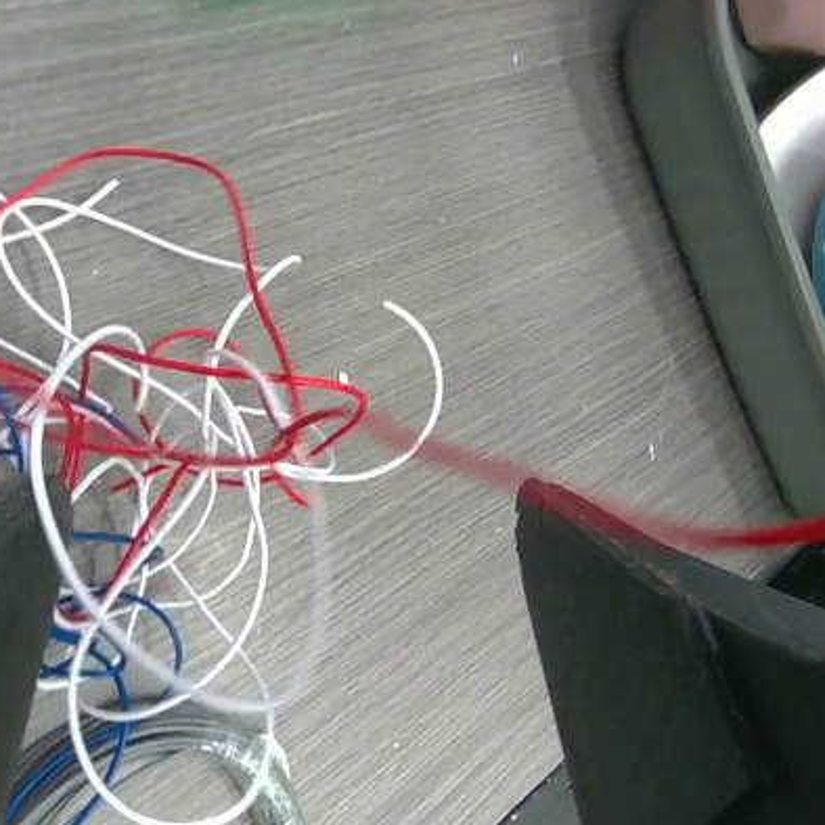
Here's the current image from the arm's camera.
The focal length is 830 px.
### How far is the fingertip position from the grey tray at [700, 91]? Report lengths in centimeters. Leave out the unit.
30.7

